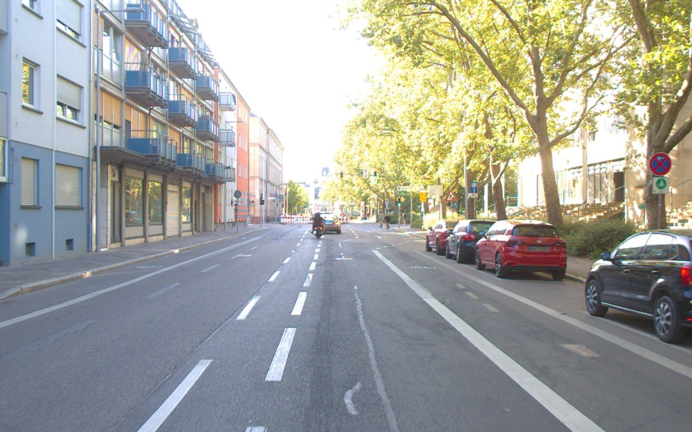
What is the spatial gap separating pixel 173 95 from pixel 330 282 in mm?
27686

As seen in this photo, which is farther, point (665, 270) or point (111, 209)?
point (111, 209)

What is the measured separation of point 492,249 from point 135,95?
1830cm

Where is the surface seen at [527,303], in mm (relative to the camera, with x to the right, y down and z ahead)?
(3392, 1548, 13121)

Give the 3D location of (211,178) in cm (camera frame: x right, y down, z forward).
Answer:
(-888, -238, 4652)

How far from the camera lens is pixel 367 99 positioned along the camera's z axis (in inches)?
2527

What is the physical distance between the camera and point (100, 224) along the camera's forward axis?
26127 mm

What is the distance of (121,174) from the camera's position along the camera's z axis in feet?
98.9

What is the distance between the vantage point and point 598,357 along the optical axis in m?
7.93

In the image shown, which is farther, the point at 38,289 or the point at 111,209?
the point at 111,209

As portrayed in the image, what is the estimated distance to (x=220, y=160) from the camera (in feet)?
189

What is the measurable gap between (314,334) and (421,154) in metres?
49.1

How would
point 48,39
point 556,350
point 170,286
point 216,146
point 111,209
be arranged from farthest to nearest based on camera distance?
point 216,146 → point 111,209 → point 48,39 → point 170,286 → point 556,350

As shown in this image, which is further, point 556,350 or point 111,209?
point 111,209

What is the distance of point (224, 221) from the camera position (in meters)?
58.4

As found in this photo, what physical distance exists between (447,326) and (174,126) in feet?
108

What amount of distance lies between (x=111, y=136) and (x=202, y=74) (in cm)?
2174

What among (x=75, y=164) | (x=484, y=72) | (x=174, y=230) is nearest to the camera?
(x=75, y=164)

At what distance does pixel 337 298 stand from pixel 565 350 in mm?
5653

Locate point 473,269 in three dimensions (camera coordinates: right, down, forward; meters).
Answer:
(3.86, 1.53, 21.30)

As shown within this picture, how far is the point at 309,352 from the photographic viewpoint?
7968mm

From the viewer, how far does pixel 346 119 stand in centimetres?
6254

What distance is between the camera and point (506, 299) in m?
13.5
